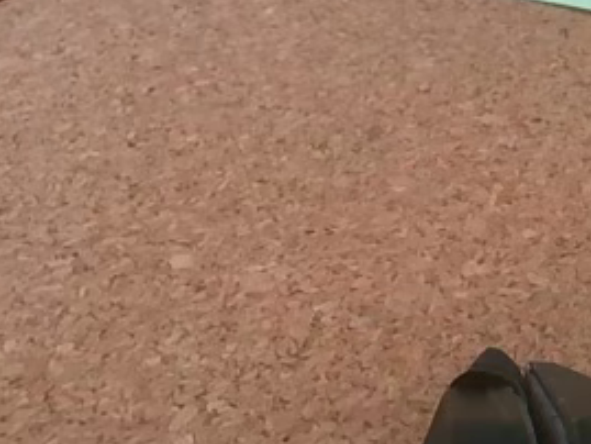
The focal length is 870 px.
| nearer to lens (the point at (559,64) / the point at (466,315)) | The point at (466,315). |
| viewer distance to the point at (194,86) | 0.169 m. |
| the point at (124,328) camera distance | 0.122 m. |
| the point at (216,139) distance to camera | 0.155 m. |
